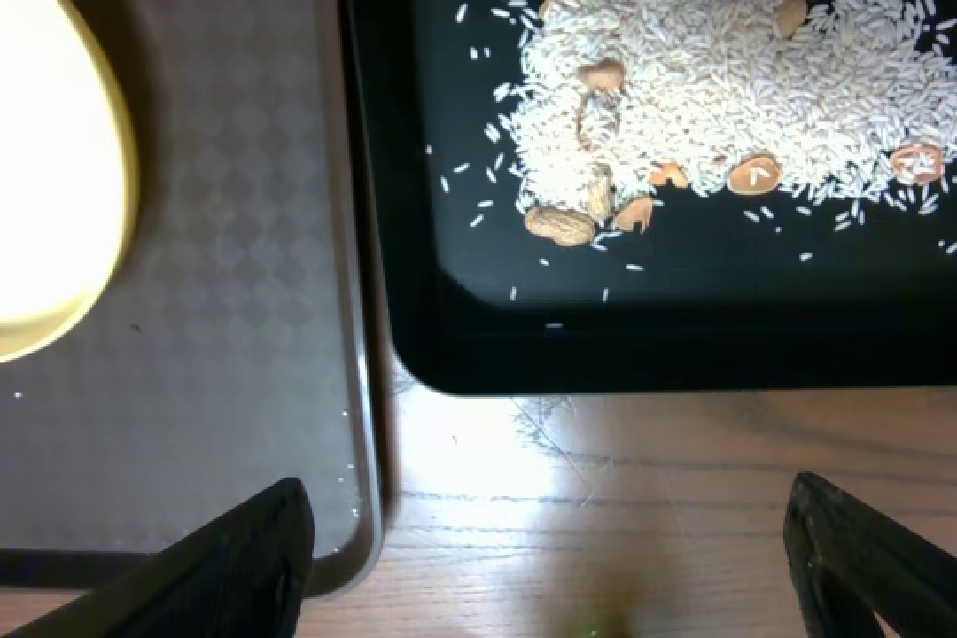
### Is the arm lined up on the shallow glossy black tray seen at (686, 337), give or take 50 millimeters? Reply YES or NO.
NO.

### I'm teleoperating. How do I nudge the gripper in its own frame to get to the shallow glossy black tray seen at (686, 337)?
61 millimeters to the right, then 36 millimeters down, then 141 millimeters forward.

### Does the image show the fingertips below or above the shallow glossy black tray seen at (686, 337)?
Below.

